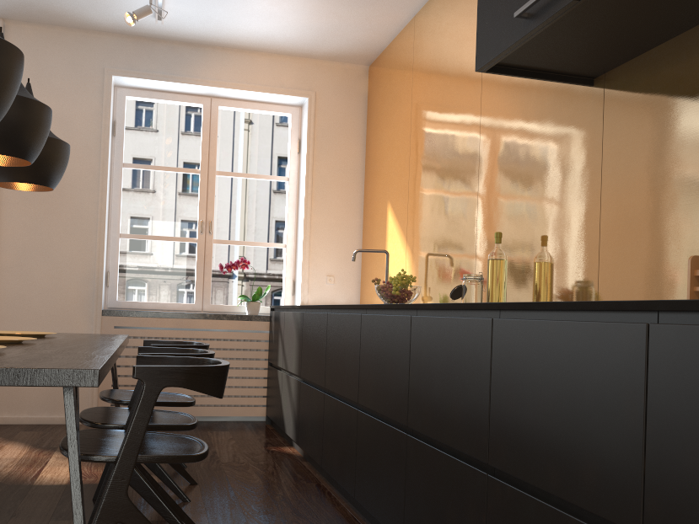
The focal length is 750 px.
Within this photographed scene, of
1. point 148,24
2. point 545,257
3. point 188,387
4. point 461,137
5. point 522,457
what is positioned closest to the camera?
point 522,457

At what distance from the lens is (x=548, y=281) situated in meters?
3.04

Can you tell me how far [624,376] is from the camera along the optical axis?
1.37 m

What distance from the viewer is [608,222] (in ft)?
8.74

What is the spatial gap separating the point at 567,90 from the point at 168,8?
2983 mm

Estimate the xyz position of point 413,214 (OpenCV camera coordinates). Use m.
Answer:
(0.40, -0.30, 4.69)

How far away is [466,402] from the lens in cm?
205

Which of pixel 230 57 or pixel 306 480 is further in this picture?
pixel 230 57

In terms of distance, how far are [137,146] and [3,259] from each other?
52.7 meters

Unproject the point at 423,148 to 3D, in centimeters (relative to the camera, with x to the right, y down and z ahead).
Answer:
(45, -69, 459)

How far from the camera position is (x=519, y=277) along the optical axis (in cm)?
328

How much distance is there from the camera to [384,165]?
5372mm

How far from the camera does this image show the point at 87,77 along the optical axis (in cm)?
537

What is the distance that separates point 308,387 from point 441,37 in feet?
7.10

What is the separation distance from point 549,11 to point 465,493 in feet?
4.61

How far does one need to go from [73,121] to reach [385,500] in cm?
385

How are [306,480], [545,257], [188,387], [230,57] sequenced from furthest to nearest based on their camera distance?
[230,57], [306,480], [545,257], [188,387]

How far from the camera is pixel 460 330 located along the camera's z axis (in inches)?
83.4

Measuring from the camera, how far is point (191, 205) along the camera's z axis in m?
55.5

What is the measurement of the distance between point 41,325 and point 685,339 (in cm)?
481

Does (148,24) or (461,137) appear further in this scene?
(148,24)

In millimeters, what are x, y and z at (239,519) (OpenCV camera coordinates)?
(-446, 1039, 2962)

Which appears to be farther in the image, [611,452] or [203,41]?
[203,41]
